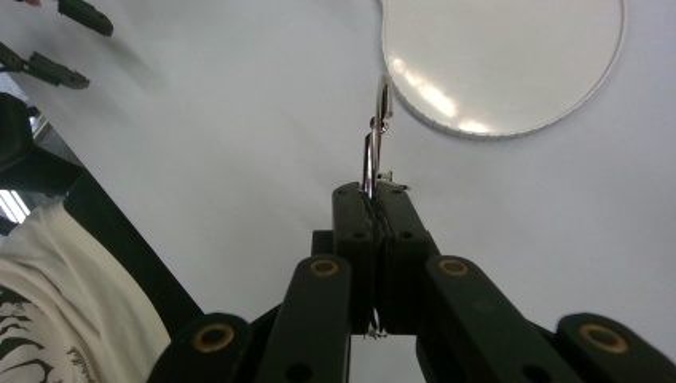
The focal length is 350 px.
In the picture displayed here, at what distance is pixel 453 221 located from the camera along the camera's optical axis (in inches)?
10.66

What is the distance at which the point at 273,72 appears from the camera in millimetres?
311

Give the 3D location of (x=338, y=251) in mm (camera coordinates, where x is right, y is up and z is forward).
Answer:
(0, -14, 80)

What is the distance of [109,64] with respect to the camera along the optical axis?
1.163ft

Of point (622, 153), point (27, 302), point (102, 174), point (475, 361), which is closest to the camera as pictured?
point (475, 361)

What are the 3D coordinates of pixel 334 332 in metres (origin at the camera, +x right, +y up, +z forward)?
(-0.001, -0.022, 0.054)

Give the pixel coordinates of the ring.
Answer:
(375,144)

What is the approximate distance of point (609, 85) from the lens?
25.0 centimetres

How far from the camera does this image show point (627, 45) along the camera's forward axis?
0.249m

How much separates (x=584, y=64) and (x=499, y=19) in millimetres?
68

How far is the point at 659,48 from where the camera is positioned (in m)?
0.245

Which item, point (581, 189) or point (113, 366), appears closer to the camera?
point (581, 189)

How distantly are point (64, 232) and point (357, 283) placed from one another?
0.495 metres

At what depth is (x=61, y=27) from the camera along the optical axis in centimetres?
37.1

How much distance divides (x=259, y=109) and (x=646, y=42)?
0.987ft

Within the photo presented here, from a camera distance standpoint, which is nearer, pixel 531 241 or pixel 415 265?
pixel 415 265

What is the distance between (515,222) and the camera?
261 millimetres

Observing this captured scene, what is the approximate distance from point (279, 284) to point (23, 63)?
0.263 metres
